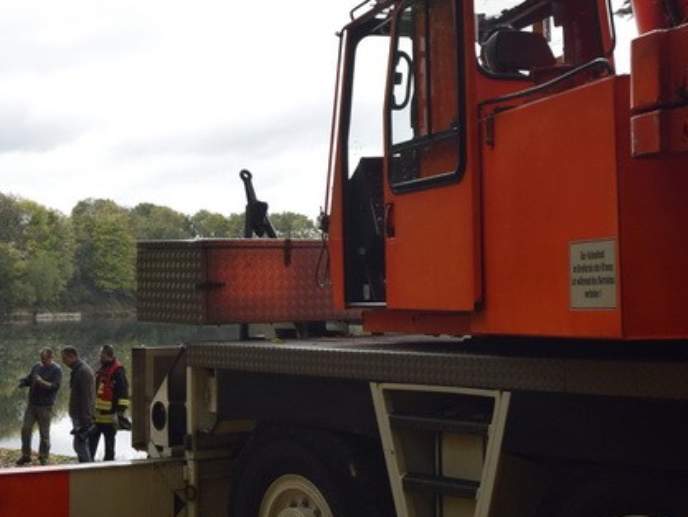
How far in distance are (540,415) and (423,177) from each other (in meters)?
1.36

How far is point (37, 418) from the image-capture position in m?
19.1

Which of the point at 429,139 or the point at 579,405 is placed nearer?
the point at 579,405

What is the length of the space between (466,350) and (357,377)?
554mm

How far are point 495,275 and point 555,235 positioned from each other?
0.47m

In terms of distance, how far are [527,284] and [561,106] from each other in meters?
0.74

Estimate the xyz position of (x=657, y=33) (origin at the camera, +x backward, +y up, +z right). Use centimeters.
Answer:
(-440, 74, 103)

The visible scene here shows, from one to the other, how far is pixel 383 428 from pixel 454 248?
89 centimetres

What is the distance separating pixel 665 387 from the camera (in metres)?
4.76

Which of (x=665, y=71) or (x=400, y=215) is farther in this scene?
(x=400, y=215)

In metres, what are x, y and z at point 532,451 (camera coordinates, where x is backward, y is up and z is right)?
(-5.30, -0.75, 0.73)

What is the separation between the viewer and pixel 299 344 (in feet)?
22.7

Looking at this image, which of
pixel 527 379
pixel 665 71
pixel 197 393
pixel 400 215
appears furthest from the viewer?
pixel 197 393

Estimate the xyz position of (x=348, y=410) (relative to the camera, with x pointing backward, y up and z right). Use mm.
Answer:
(-6436, -719, 23)

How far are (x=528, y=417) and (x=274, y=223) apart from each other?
145 inches

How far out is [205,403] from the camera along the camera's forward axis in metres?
7.67

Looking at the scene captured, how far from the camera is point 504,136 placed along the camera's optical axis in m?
5.53

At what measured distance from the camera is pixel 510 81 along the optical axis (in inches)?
232

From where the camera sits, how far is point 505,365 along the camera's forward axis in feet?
17.7

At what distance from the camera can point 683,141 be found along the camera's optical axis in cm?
434

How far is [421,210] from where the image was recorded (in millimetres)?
6124

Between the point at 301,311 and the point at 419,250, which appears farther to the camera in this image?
the point at 301,311

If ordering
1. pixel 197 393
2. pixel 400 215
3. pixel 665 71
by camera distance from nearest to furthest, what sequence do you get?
pixel 665 71 < pixel 400 215 < pixel 197 393
